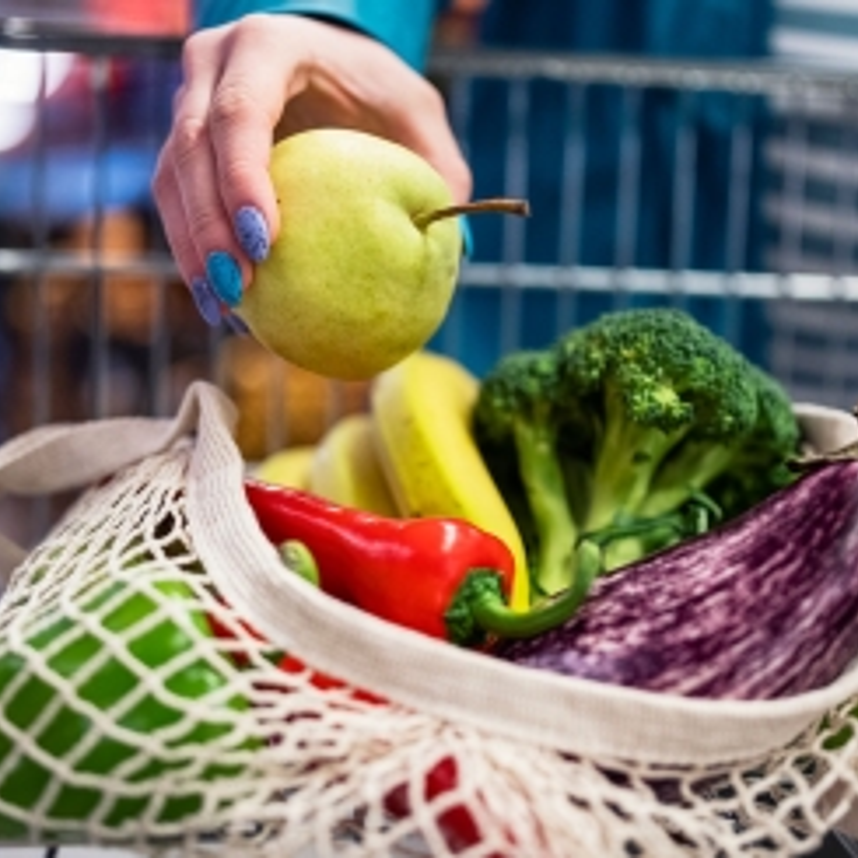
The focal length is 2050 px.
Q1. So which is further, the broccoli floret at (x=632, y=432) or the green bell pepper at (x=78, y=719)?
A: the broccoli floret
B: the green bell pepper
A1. A

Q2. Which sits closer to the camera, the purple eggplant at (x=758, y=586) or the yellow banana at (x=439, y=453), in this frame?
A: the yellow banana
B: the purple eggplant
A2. B

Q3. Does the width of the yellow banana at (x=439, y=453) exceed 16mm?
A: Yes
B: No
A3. A

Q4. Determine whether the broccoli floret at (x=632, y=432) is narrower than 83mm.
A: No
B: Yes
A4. A

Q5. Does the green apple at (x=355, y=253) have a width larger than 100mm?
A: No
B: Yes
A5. A

